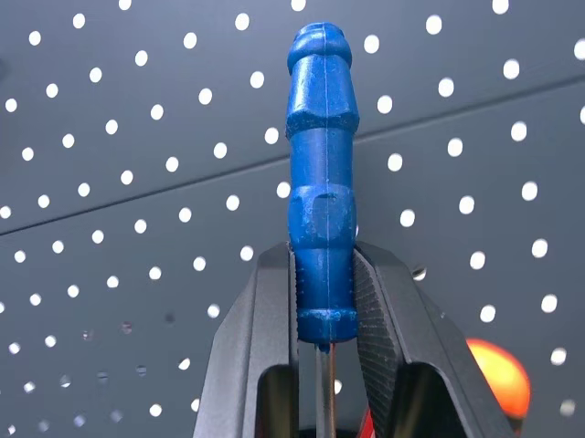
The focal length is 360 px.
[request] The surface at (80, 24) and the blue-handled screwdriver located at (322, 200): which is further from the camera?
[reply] the surface at (80, 24)
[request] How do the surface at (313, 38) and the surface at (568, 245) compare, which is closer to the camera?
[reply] the surface at (313, 38)
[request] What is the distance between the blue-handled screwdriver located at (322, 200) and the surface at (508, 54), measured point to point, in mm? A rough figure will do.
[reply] 103 mm
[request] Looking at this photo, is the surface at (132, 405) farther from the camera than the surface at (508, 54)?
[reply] yes
